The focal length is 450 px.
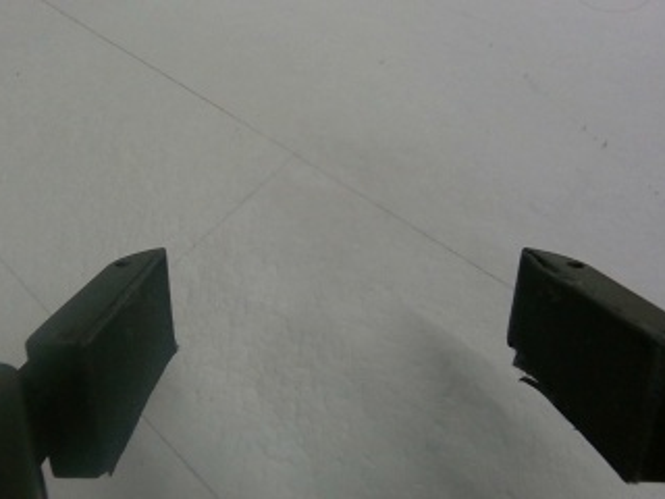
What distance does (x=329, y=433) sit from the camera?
116 mm

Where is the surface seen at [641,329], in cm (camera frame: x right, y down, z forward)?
(4.4, 1.1, 6.7)

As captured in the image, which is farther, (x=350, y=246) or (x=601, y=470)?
(x=350, y=246)

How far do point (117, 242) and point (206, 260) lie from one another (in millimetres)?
31

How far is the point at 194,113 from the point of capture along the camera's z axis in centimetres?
17.2

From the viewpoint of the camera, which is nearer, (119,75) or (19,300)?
(19,300)

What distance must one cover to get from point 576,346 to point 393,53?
0.491ft

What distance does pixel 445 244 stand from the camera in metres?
0.145

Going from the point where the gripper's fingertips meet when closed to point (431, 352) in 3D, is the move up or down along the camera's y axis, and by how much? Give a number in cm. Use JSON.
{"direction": "down", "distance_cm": 2.2}

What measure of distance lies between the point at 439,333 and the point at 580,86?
122mm

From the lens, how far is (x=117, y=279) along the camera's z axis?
0.078 meters

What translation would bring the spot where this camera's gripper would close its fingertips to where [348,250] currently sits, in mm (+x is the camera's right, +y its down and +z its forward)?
(4, -6, 30)

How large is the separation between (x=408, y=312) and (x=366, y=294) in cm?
1.3

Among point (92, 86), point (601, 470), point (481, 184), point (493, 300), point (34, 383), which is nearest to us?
point (34, 383)

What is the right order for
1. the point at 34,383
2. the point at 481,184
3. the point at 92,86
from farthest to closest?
1. the point at 92,86
2. the point at 481,184
3. the point at 34,383

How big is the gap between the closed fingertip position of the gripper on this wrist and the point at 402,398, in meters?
0.038

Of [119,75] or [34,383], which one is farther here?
[119,75]

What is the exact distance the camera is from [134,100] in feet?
0.574

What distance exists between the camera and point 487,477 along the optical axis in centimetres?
11.3

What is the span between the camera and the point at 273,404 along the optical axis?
0.390 feet

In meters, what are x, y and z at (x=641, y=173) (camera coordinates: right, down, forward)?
(0.105, -0.026, 0.162)

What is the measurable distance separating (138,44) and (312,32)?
0.077 m

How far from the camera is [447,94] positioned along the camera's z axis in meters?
0.179

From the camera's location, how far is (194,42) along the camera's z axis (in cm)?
19.4

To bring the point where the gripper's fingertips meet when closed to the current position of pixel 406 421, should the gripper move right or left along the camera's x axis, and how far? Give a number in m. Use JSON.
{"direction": "right", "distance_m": 0.018}

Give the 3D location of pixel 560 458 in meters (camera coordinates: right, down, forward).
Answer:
(0.056, 0.052, 0.115)

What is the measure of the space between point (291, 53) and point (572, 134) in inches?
4.49
